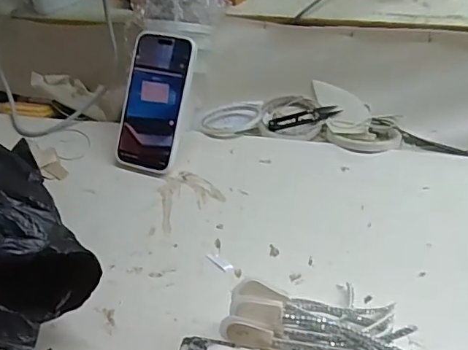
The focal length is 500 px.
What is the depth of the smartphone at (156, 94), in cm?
61.9
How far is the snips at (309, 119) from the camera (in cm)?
68.0
